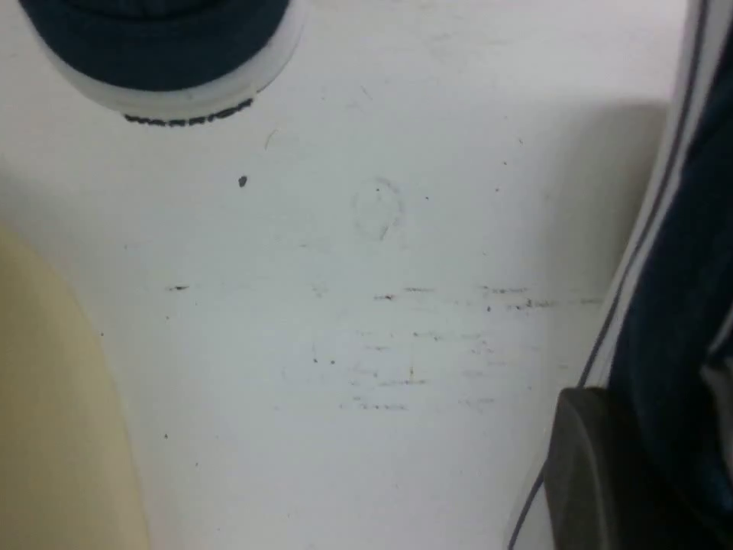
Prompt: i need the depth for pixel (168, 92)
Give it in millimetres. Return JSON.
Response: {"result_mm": 150}

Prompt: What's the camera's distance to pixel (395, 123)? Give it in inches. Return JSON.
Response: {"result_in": 10.4}

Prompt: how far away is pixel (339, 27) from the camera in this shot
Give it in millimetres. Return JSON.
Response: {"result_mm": 261}

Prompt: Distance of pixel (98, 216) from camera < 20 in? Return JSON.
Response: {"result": true}

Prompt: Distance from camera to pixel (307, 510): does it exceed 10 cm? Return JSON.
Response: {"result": true}

